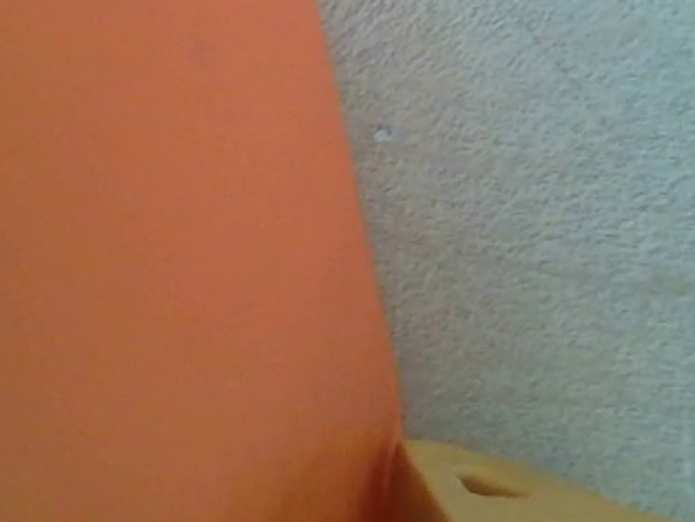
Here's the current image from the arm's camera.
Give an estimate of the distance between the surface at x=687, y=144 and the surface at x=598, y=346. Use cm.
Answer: 2.1
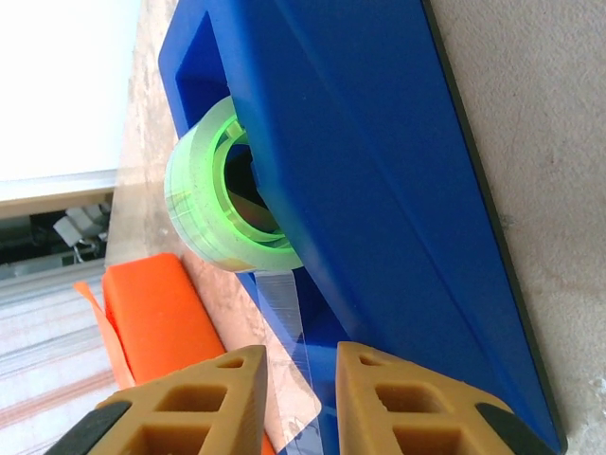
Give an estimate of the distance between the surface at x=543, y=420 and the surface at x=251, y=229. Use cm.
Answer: 9.3
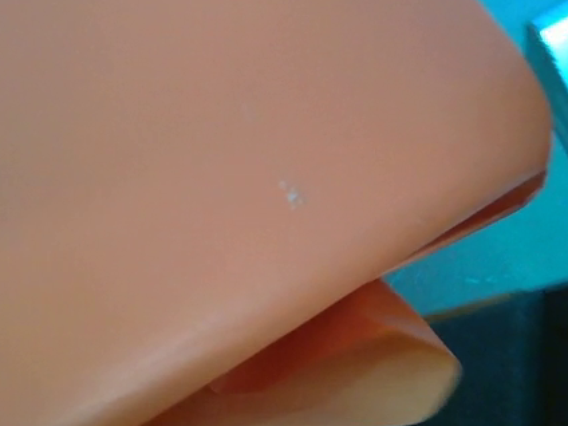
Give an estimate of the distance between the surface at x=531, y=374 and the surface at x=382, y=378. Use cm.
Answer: 4.4
